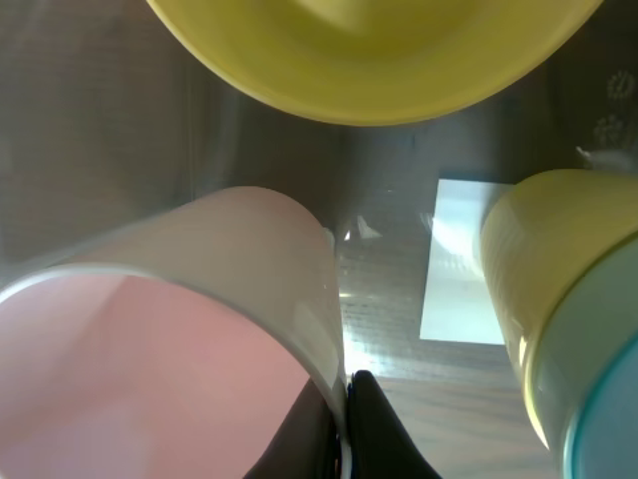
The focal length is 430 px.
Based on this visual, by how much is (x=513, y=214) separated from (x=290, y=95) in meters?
0.087

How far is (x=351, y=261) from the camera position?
0.187 meters

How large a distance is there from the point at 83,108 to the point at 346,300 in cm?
13.6

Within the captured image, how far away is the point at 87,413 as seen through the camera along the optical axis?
0.116 metres

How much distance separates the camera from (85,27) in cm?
16.8

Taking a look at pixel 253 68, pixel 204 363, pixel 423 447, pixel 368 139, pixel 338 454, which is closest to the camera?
pixel 338 454

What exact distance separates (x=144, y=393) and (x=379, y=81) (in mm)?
115

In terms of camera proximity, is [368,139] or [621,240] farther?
[368,139]

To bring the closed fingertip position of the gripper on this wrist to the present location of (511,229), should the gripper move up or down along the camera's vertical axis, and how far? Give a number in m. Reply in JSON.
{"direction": "up", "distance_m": 0.037}

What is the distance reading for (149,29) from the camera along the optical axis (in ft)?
0.545

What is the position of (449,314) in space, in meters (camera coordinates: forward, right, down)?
(0.190, 0.058, 0.033)

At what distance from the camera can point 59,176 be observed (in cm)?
18.9

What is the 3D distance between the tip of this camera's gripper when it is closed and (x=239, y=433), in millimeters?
51

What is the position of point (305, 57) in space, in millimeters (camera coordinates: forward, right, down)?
(129, -4, -54)

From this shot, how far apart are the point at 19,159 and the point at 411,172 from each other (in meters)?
0.167

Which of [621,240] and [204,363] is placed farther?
[204,363]

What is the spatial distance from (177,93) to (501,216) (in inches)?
5.26

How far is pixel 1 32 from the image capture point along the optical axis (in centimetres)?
17.2

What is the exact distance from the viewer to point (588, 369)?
73 millimetres

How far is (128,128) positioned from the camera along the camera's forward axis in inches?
7.06

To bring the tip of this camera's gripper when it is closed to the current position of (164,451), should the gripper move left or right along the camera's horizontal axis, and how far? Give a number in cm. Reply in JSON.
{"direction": "left", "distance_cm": 4.6}

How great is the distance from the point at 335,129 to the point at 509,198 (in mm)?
71

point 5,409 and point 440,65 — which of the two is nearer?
point 5,409

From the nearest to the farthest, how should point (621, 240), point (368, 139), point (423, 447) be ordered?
point (621, 240)
point (368, 139)
point (423, 447)

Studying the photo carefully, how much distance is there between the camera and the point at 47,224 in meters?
0.197

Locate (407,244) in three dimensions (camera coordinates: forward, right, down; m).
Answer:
(0.182, 0.038, 0.002)

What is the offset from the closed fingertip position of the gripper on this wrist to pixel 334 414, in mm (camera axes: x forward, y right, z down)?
(-21, 1, -4)
